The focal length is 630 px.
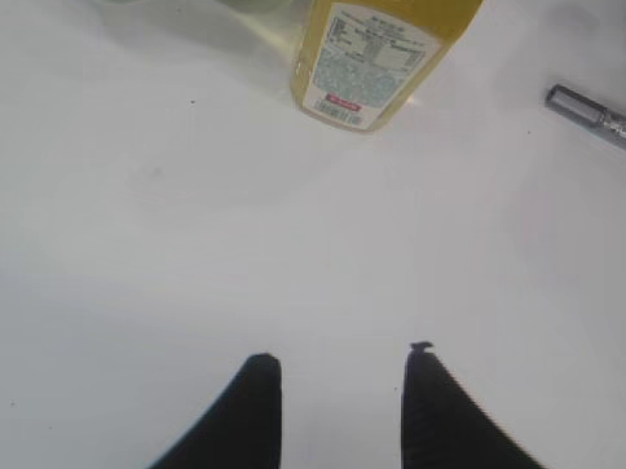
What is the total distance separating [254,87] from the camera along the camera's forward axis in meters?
0.342

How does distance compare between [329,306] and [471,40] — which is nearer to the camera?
[329,306]

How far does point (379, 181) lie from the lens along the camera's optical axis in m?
0.347

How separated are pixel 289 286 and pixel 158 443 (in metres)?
0.099

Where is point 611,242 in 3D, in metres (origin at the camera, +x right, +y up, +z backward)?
(0.172, -0.004, -0.365)

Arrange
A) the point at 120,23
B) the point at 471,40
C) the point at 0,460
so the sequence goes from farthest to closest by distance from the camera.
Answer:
the point at 471,40
the point at 120,23
the point at 0,460

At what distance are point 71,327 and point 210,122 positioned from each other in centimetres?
12.4

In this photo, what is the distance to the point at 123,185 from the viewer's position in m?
0.326

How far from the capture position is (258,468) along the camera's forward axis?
0.092 meters

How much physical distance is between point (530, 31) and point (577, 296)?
0.515ft

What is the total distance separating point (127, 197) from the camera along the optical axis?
1.066 ft

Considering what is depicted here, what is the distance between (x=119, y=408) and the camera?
1.025 ft

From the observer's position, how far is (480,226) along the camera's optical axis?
0.353 meters

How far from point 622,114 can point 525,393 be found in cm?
17.5

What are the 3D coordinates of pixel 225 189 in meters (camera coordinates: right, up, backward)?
(-0.046, 0.024, -0.333)

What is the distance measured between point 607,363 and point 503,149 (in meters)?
0.134

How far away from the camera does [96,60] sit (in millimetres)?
331

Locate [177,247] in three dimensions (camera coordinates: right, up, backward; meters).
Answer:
(-0.069, -0.007, -0.326)

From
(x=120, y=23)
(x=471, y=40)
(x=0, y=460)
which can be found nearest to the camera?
(x=0, y=460)

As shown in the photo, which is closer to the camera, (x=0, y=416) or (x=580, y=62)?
(x=0, y=416)

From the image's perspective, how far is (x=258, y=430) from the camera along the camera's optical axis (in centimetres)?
9.2

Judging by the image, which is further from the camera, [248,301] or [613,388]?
[613,388]

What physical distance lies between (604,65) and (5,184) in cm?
33.8
